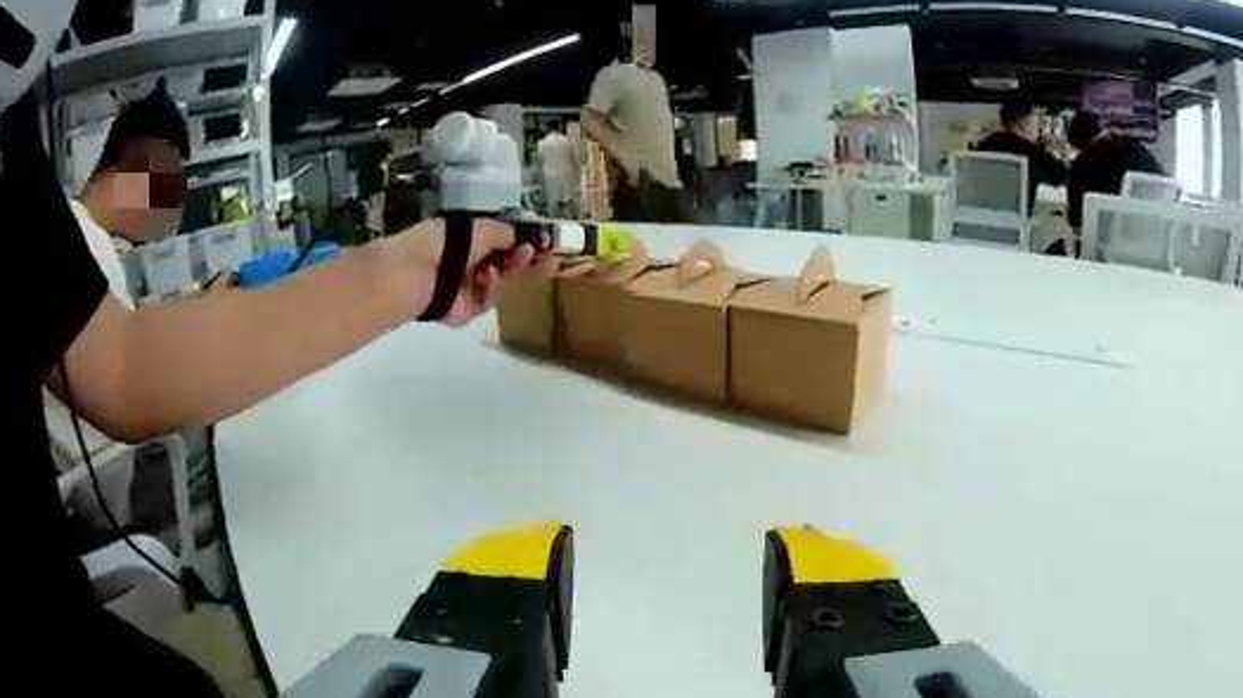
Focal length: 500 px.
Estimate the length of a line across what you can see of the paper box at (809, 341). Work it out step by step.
True size: about 11.8 cm
Endpoints: (809, 261), (809, 424)
Size in pixels = 424 - 261 = 163 px
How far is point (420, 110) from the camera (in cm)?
480.0
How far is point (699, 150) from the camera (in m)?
5.200
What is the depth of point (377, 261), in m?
0.285
